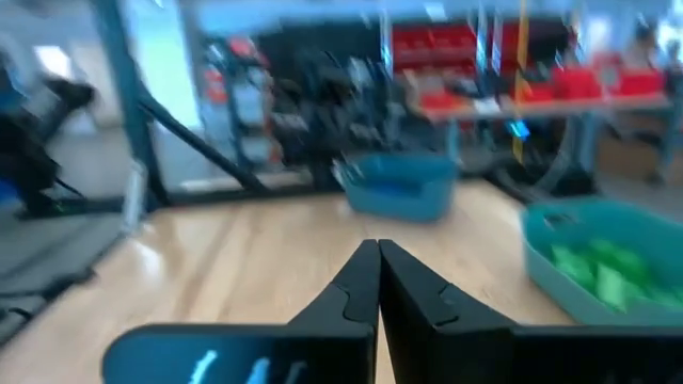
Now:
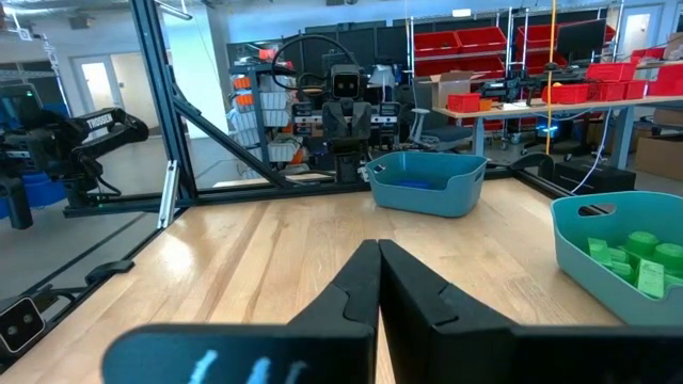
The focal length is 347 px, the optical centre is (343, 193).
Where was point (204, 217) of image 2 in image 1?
[172, 221]
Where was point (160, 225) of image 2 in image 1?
[124, 230]
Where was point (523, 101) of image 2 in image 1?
[494, 101]
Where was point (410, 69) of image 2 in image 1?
[385, 66]
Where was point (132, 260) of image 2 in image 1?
[93, 269]
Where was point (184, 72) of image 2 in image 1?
[152, 63]
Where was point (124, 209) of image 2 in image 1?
[84, 212]
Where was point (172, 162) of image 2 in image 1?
[136, 163]
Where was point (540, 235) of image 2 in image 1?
[508, 241]
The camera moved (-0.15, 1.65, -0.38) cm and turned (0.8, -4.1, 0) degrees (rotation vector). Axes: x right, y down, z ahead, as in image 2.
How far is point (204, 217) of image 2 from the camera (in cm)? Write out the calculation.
Match in image 1: (172, 221)
Lens distortion: small
With the camera's turn undone = (172, 221) rotated by (-0.8, 4.1, 0) degrees = (202, 225)
Disparity in y = 225 − 217 = 8 px, too small to triangulate
Depth ≈ 68.6 cm
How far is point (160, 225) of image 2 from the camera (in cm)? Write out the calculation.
Match in image 1: (124, 230)
Lens distortion: small
With the camera's turn undone = (124, 230) rotated by (-0.8, 4.1, 0) degrees = (157, 233)
Disparity in y = 233 − 225 = 8 px, too small to triangulate
Depth ≈ 65.8 cm
